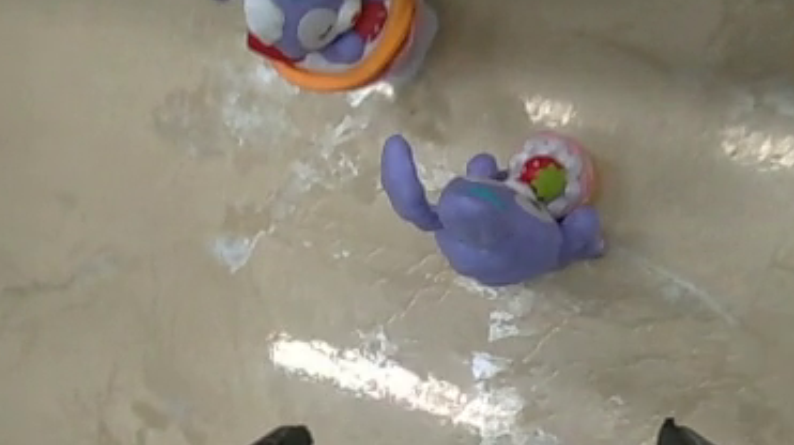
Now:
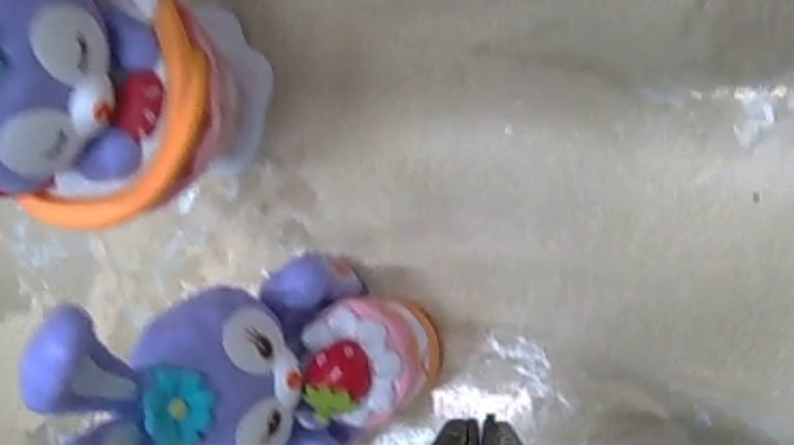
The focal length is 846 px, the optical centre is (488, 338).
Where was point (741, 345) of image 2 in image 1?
[707, 246]
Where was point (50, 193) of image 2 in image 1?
[297, 65]
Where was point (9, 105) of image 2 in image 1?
[313, 2]
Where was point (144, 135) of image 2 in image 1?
[369, 39]
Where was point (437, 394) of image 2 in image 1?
hidden
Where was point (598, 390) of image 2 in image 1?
[611, 264]
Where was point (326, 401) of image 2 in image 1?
moved
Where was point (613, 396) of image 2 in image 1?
[620, 269]
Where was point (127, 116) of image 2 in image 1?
[362, 25]
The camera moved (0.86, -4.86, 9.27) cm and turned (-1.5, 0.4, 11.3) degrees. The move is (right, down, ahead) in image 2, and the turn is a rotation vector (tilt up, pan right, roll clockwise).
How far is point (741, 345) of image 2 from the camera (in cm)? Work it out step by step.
Match in image 1: (707, 246)
Lens distortion: small
Corrected for the turn = (707, 246) rotated by (1.5, -0.4, -11.3) degrees = (677, 183)
Disparity in y = 183 − 345 = -162 px
Pixels from centre = 183 − 338 = -155 px
Depth = (focal length × move down − pixels from centre × move ahead) / disparity = (846 × (-4.86) − (-155) × 9.27) / (-162) = (-4111.56 − (-1436.85)) / (-162) = -2674.71 / (-162) = 16.5 cm
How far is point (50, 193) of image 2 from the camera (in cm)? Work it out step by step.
Match in image 1: (297, 65)
Lens distortion: small
Corrected for the turn = (297, 65) rotated by (1.5, -0.4, -11.3) degrees = (237, 84)
Disparity in x = 237 − 50 = 187 px
Pixels from centre = 237 − 488 = -251 px
Depth = (focal length × move right − pixels from centre × move ahead) / disparity = (846 × 0.86 − (-251) × 9.27) / 187 = (727.56 − (-2326.77)) / 187 = 3054.33 / 187 = 16.3 cm
